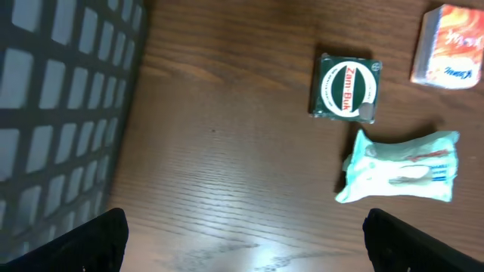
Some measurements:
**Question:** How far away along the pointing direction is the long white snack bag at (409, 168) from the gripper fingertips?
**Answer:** Approximately 0.131 metres

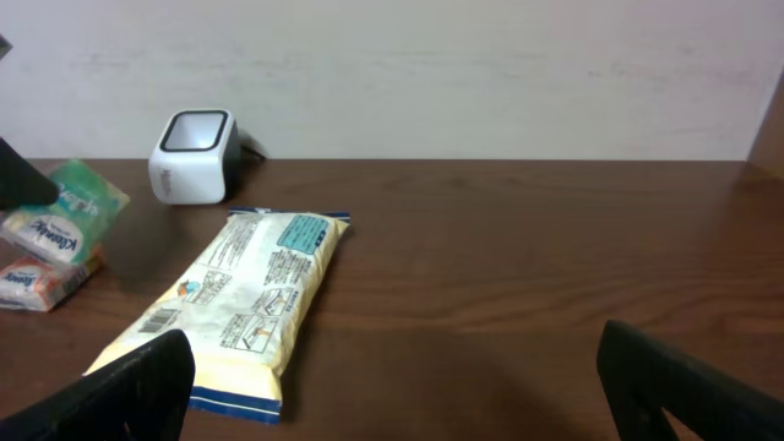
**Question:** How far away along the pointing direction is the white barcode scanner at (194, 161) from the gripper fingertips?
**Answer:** Approximately 0.377 metres

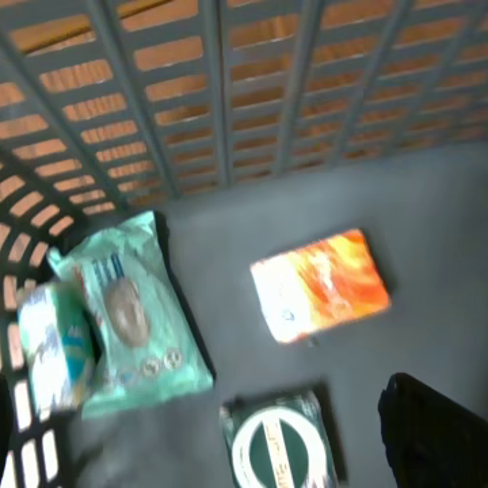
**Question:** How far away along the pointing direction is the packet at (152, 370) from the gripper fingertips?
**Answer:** Approximately 0.143 metres

